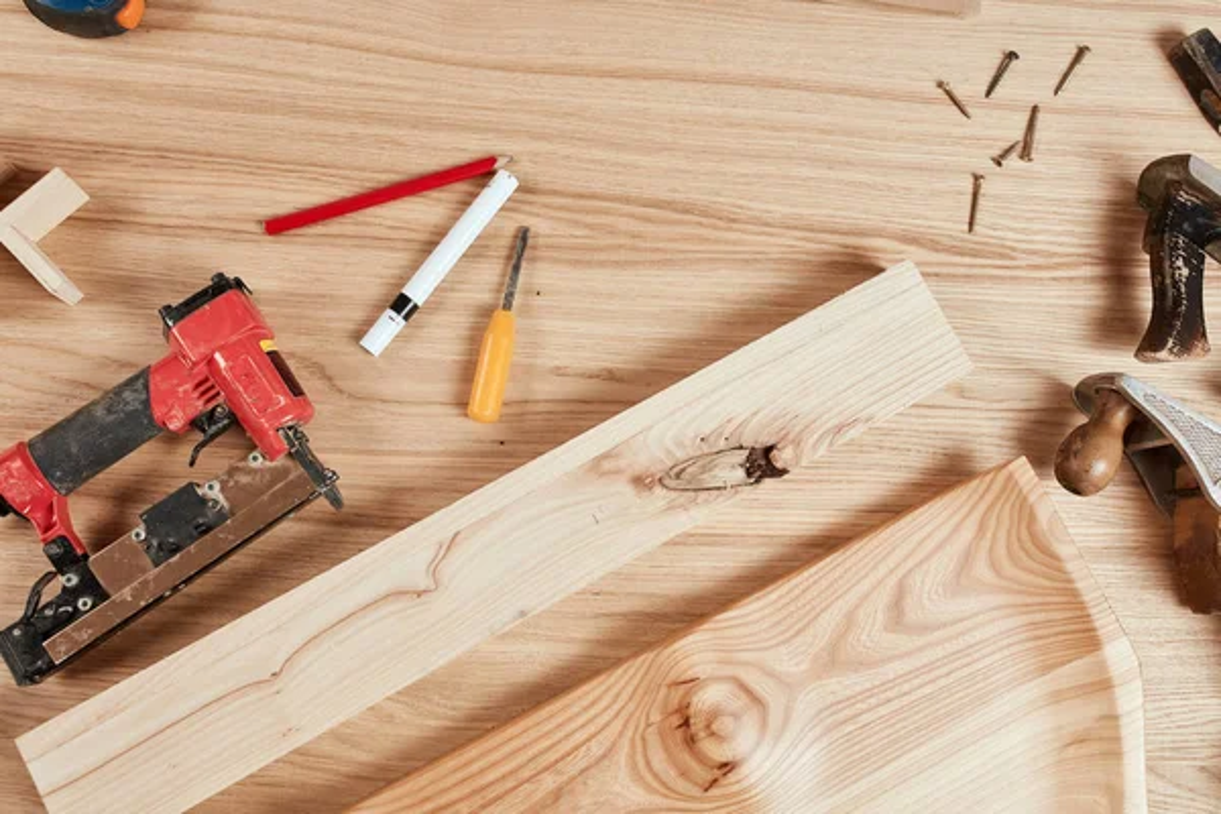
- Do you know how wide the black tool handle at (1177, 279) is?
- 3.6 cm
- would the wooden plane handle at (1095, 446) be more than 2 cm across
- Yep
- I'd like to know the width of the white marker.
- 1.6 cm
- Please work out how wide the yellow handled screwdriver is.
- 2.0 cm
